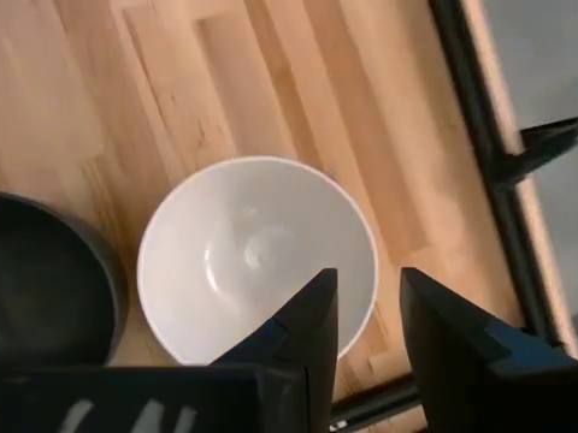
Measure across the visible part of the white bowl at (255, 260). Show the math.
Real size: about 15.0 cm
Edges: (138, 263), (376, 255)
Size in pixels = sqrt((376 - 138)^2 + (263 - 255)^2) = 238 px
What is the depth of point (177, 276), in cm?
27.7
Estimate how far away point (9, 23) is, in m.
0.288
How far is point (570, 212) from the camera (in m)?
1.269
